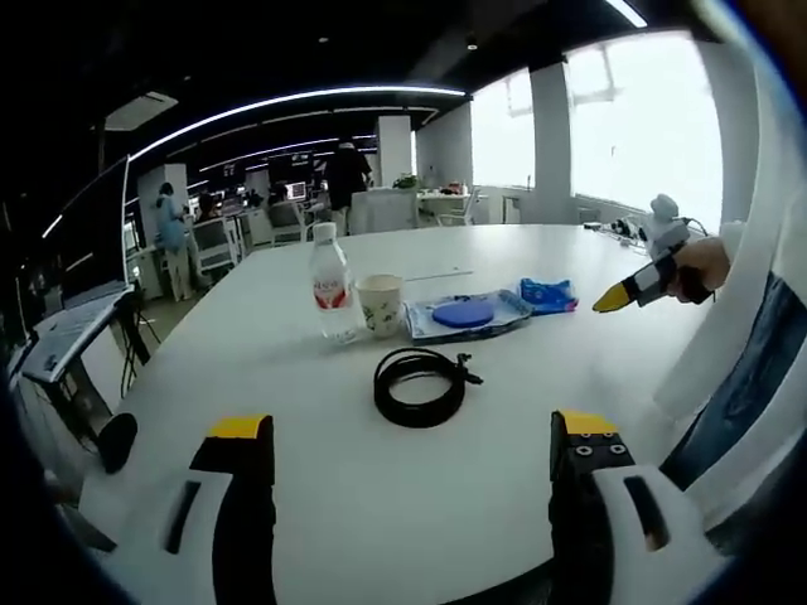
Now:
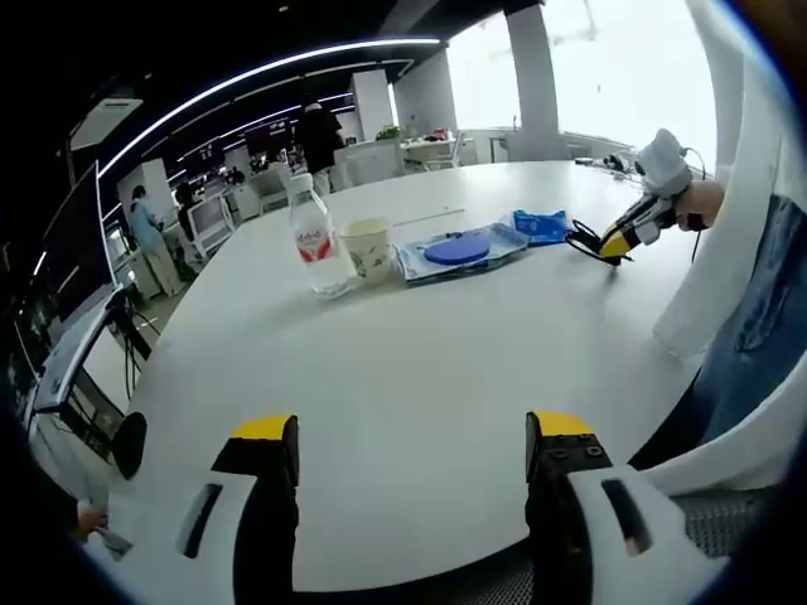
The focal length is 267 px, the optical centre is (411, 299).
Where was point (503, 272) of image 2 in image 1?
[506, 339]
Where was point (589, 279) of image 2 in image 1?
[587, 349]
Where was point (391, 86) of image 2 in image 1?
[414, 133]
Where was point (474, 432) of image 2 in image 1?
[466, 487]
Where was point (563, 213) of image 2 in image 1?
[567, 283]
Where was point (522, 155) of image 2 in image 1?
[533, 217]
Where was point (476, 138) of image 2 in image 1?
[490, 195]
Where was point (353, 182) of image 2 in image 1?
[368, 227]
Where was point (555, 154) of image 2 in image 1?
[565, 217]
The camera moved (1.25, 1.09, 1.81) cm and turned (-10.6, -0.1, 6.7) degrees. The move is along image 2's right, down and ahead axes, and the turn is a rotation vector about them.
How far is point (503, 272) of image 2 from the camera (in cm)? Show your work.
Same point in image 1: (506, 339)
Lens distortion: small
Corrected for the turn = (506, 339) rotated by (10.6, 0.1, -6.7) degrees = (507, 278)
Disparity in y = 278 - 272 = 6 px, too small to triangulate
Depth by eye ≈ 36.6 cm
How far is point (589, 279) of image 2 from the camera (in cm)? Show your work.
Same point in image 1: (587, 349)
Lens distortion: too large to triangulate
Depth by eye ≈ 32.3 cm
